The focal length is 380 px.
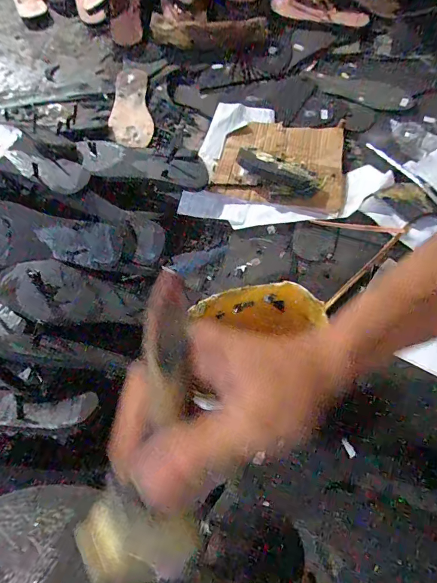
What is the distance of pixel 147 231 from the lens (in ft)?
1.99

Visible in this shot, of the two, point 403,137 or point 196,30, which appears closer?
point 403,137

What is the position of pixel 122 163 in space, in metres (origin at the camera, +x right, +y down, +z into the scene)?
(-0.160, -0.214, 0.629)

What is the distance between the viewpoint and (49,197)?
1.837ft

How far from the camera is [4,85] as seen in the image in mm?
826

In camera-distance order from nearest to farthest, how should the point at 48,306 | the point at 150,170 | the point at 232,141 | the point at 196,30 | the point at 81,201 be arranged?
the point at 48,306, the point at 81,201, the point at 150,170, the point at 232,141, the point at 196,30

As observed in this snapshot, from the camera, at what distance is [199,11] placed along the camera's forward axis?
80.5 centimetres

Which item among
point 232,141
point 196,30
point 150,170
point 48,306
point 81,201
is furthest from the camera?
point 196,30

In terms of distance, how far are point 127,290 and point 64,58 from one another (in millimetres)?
628

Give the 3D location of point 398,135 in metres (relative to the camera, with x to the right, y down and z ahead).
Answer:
(0.339, -0.294, 0.708)

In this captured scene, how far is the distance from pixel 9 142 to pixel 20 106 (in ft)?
0.87

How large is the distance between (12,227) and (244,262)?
1.146 feet

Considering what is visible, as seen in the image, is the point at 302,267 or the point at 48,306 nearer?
the point at 48,306

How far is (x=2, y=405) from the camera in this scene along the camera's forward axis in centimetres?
41.4

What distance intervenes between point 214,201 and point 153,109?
27.4cm

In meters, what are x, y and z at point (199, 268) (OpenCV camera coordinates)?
(-0.030, -0.037, 0.613)

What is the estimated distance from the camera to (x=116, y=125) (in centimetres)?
74.8

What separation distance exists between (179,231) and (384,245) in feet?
1.07

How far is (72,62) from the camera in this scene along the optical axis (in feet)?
2.72

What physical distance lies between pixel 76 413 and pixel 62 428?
0.02m

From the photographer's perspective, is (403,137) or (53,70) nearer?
(403,137)

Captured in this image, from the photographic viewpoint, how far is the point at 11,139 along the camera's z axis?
59.8 cm

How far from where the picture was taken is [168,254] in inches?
24.30
